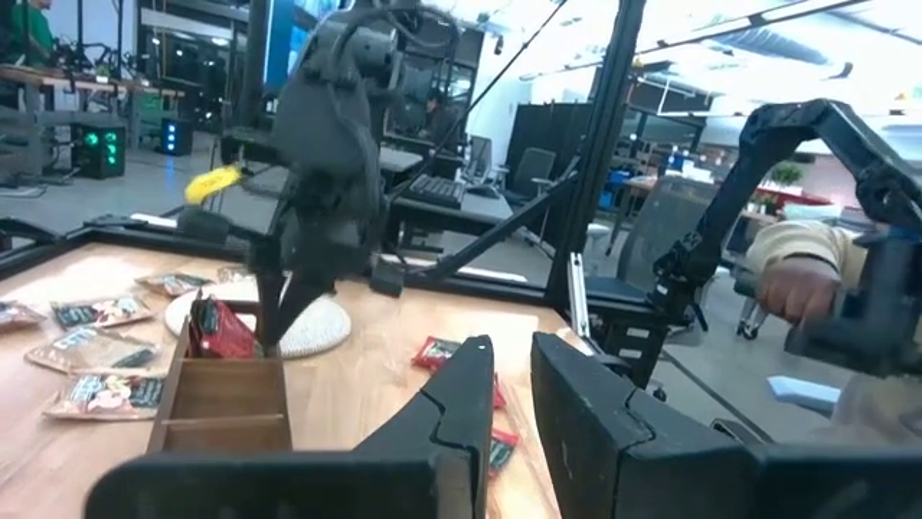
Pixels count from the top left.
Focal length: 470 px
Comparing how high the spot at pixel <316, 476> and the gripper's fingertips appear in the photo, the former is lower.
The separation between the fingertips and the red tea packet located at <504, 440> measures 34 cm.
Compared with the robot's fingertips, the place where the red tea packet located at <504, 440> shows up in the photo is lower.
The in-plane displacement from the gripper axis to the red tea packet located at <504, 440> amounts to 2 cm to the right and 24 cm down.
